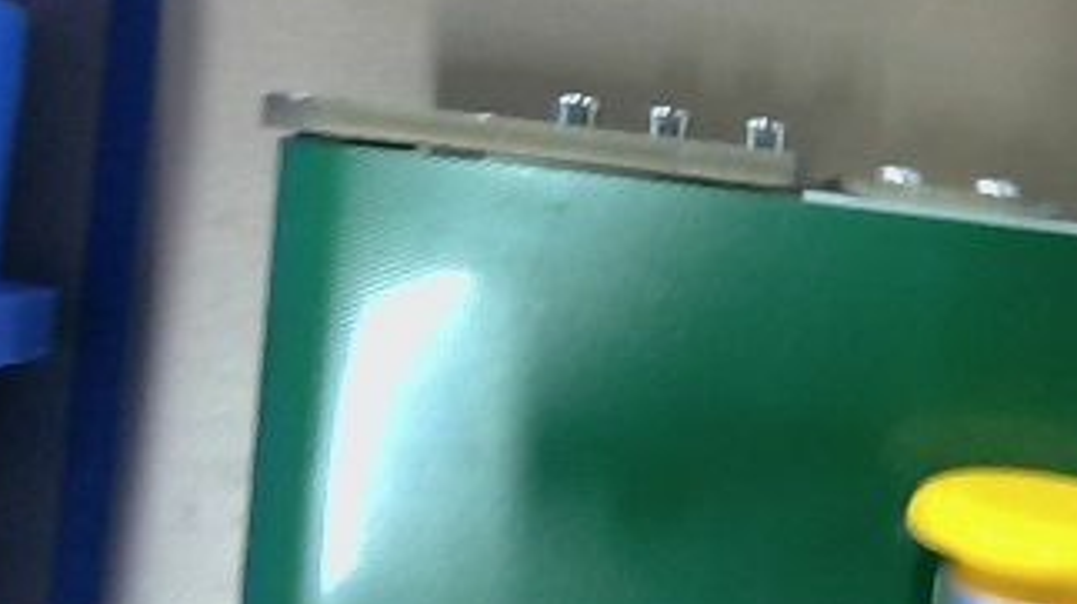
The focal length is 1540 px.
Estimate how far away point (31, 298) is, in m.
0.30
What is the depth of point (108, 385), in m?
0.32
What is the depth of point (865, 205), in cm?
24.4
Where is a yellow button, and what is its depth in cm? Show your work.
Position in the image: (1055, 542)
Endpoints: (1040, 602), (1063, 474)
Apparent span = √((1063 - 1040)² + (602 - 474)²) = 130 px
Physical span ≈ 2.1 cm
Distance from the camera = focal length × physical span / apparent span = 1540 × 2.1 / 130 = 24.9 cm
